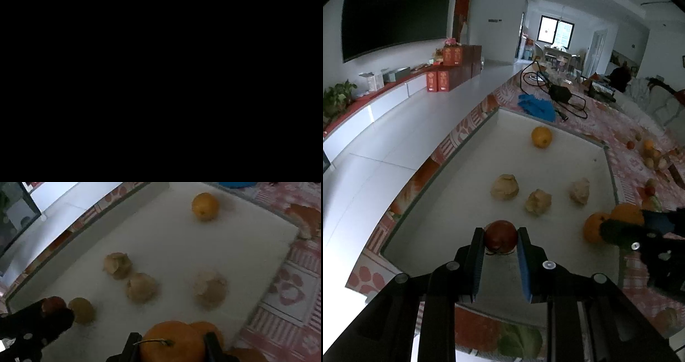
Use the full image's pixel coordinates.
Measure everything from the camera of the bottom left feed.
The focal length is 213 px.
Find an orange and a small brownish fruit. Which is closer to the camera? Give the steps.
Orange: at (172, 358), depth: about 9.5 cm
Small brownish fruit: at (81, 310), depth: about 18.5 cm
Comparison: 9.5 < 18.5
Answer: orange
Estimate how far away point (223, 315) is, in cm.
18.8
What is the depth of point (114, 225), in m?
0.265
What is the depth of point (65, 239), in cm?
23.4
